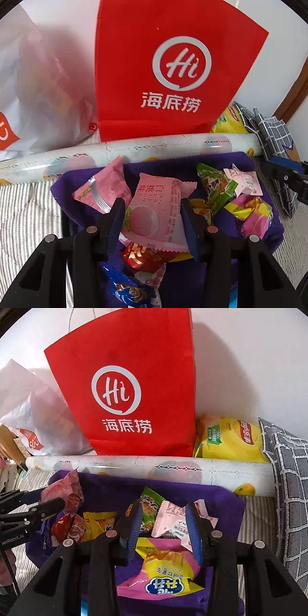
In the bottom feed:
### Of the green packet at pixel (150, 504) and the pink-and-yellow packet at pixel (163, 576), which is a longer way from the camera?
the green packet

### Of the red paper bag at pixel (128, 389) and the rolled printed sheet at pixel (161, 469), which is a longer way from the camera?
the rolled printed sheet

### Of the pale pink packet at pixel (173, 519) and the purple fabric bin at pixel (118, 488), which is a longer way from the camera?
the purple fabric bin

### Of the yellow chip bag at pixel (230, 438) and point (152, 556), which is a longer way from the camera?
the yellow chip bag at pixel (230, 438)

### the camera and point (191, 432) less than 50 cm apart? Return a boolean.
true

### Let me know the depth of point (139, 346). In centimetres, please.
about 12.7 cm

